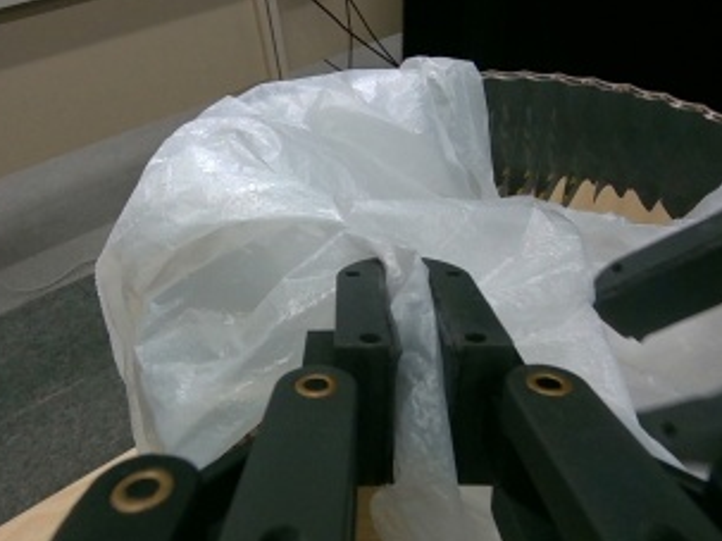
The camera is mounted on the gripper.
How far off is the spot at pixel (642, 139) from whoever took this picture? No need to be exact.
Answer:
20 centimeters
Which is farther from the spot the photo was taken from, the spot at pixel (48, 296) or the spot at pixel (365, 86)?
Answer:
the spot at pixel (48, 296)
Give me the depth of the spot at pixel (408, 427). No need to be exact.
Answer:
8 centimeters
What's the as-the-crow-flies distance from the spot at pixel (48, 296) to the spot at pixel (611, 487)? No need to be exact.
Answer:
161 centimeters
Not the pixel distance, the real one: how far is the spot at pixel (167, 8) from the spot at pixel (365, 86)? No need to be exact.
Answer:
128 centimeters
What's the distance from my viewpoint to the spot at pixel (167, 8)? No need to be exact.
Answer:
126 centimeters
